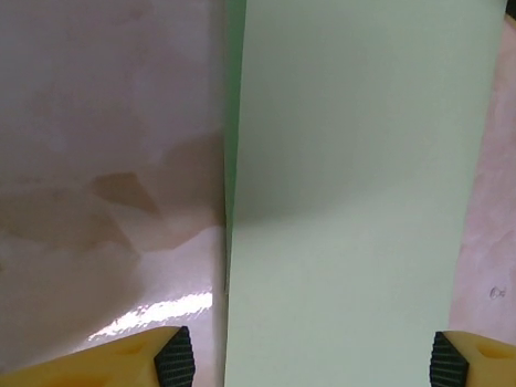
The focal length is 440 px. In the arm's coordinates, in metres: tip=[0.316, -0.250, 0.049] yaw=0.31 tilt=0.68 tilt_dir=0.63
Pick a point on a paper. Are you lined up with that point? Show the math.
Paper: pixel (349, 199)
Where the gripper would land if it went straight down: (236, 290)
Offset right in the picture: about 0.040 m
Offset up in the picture: about 0.020 m
Picture right, in the arm's axes = (cos(yaw), sin(yaw)) = (cos(0.31), sin(0.31)) = (0.952, 0.305)
Picture up, in the arm's axes = (-sin(yaw), cos(yaw)) = (-0.305, 0.952)
Move = offset right * picture right + offset up * picture up = 0.040 * (0.952, 0.305) + 0.020 * (-0.305, 0.952) = (0.032, 0.031) m
New position = tip + move = (0.316, -0.250) + (0.032, 0.031) = (0.348, -0.219) m
Length of the move = sqrt(0.032^2 + 0.031^2) = 0.045 m
Lined up (within 0.02 m)? 0.045 >= 0.02, so no
